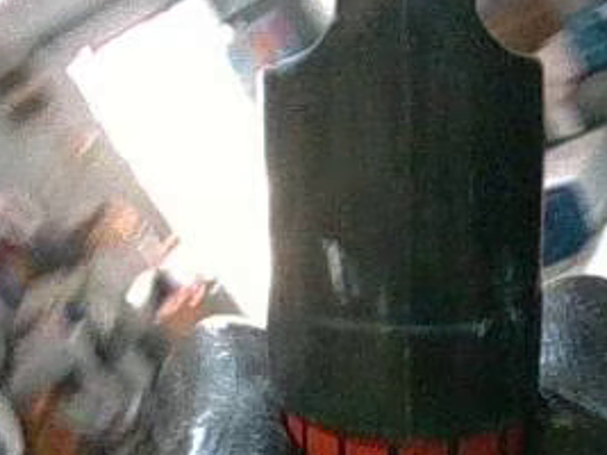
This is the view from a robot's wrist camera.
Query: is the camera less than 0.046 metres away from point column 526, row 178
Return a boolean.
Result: False
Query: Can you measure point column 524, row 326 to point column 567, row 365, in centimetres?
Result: Approximately 1.4 centimetres.
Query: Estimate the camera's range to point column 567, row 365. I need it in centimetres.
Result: Approximately 8.1 centimetres.
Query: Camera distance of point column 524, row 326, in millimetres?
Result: Approximately 70 millimetres.
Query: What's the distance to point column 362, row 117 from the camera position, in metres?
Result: Approximately 0.067 metres.
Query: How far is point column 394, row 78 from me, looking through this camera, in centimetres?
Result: Approximately 6.6 centimetres.
